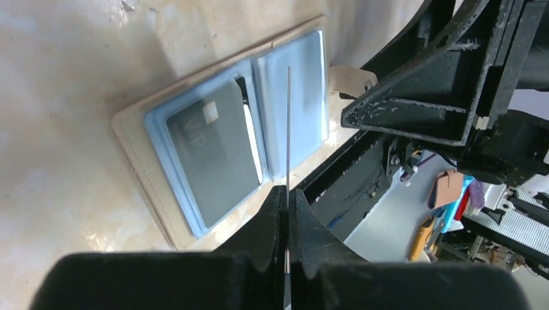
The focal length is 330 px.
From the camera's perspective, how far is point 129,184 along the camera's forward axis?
0.170m

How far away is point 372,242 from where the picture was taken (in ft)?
1.708

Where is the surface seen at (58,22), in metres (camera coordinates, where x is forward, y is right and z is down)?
(0.123, -0.080, -0.050)

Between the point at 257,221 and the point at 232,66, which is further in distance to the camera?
the point at 232,66

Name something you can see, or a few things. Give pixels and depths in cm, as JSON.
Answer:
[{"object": "dark card", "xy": [214, 151], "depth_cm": 19.9}]

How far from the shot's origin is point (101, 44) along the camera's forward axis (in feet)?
0.446

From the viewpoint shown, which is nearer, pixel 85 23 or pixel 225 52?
pixel 85 23

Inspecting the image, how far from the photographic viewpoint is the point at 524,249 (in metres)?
4.096

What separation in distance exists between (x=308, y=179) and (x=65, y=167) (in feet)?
0.677

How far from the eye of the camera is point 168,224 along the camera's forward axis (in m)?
0.200

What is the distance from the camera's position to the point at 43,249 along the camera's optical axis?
0.152 meters

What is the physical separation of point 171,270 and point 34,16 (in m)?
0.128

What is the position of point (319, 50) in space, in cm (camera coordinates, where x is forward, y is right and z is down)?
(23.3, 3.3, -7.5)

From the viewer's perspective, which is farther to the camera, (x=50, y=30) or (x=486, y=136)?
(x=486, y=136)

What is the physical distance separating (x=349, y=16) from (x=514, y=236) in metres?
5.190

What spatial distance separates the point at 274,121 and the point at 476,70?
0.128 metres

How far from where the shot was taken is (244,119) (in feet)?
0.666

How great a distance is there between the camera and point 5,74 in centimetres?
11.8
